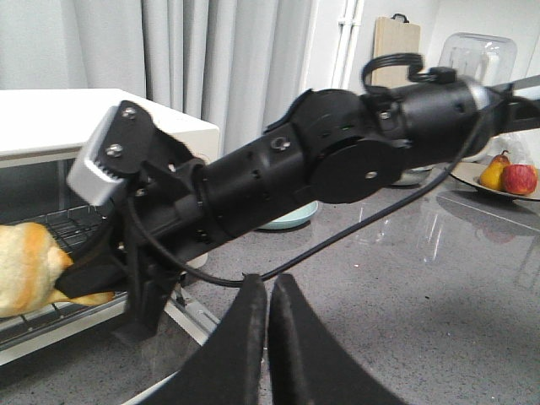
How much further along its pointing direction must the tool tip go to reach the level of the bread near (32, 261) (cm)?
16.1 cm

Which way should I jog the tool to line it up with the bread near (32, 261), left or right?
left

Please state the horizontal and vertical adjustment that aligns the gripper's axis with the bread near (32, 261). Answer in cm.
left 16.4 cm; down 8.0 cm

